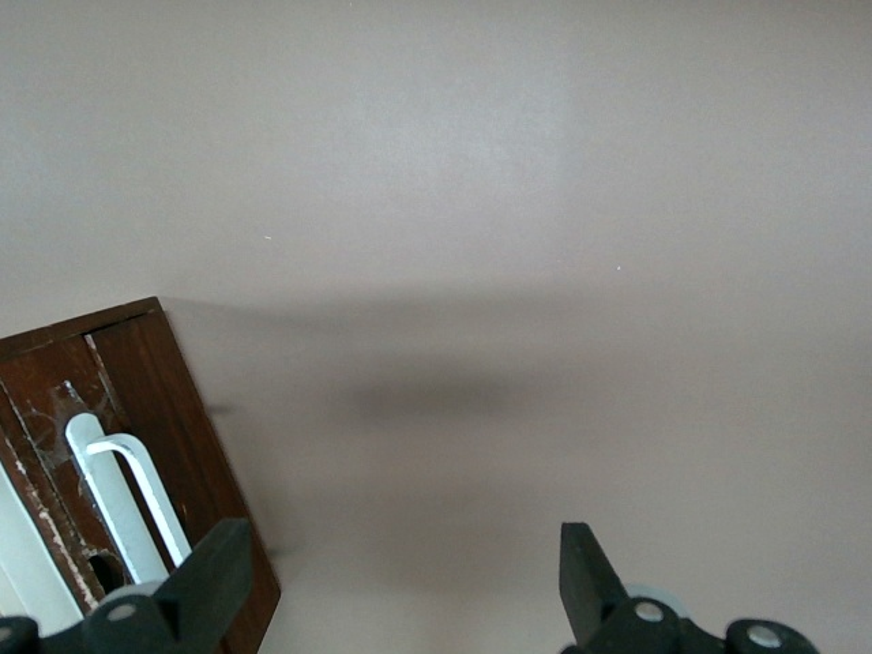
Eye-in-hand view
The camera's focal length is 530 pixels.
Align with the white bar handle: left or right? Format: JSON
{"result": "left"}

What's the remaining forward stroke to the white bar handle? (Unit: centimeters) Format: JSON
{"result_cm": 20.7}

